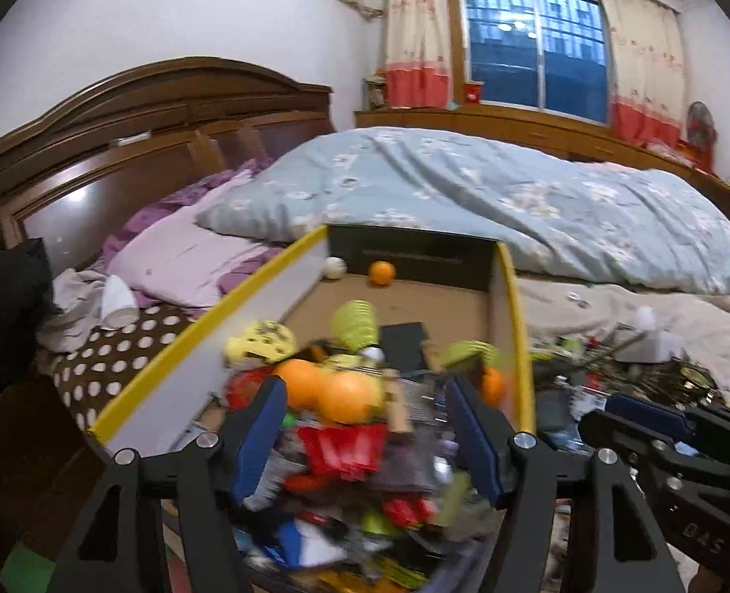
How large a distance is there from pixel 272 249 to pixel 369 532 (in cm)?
60.7

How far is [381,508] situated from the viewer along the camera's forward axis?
0.566 feet

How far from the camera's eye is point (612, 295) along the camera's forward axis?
44.4 cm

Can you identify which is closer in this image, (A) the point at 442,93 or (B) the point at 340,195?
(B) the point at 340,195

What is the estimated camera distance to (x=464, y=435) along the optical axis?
0.299 feet

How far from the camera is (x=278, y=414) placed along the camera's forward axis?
0.350ft

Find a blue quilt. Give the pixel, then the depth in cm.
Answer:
[483, 189], 65.6 cm

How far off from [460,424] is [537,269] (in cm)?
53.1

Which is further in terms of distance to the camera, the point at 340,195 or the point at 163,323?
the point at 340,195

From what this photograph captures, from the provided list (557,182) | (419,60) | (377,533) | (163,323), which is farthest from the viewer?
(419,60)

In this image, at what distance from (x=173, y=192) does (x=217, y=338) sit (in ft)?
2.366

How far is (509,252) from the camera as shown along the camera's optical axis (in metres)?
0.536

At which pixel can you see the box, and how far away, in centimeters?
(168,363), 25.7 centimeters

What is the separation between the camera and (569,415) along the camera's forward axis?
237 mm

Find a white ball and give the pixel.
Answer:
[333,268]

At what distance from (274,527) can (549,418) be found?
265 millimetres

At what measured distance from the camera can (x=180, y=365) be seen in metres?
0.273

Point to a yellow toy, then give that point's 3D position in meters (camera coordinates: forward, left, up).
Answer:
(261,346), at (0.330, 0.118, -0.056)

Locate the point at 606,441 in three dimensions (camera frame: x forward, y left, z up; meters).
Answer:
(0.097, -0.113, -0.067)

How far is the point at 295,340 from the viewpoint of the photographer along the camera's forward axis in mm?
413

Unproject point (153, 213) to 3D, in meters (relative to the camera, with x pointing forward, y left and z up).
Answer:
(0.694, 0.601, 0.238)
